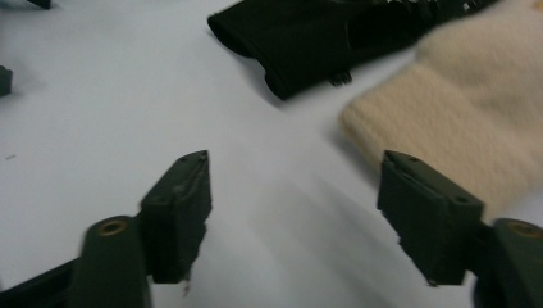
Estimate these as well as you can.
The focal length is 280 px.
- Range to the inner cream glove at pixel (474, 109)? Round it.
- 5 in
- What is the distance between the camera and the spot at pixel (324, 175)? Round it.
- 5 in
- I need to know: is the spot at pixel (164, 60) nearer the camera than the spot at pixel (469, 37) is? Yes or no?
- no
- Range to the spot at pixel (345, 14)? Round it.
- 7 in
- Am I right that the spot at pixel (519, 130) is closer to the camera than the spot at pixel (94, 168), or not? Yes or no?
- yes
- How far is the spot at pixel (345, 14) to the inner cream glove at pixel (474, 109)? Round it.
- 4 in
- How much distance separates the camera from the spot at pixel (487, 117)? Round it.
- 5 in
